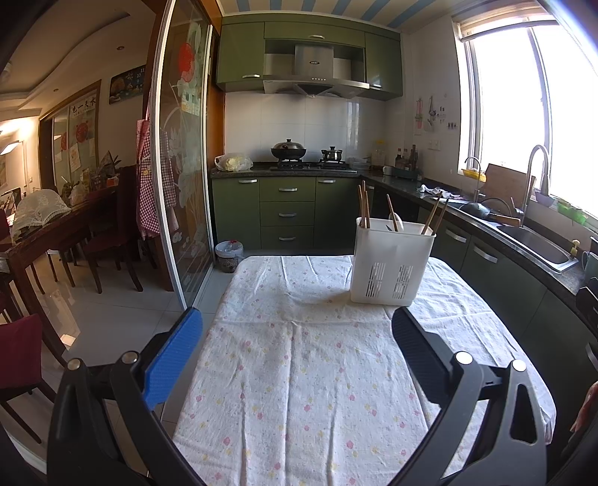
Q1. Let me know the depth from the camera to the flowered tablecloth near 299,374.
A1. 29.0 cm

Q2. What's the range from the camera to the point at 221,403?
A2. 23.5 cm

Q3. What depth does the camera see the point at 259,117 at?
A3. 209.2 cm

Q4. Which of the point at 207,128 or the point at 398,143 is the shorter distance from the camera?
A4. the point at 207,128

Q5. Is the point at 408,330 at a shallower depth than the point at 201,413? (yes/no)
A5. yes

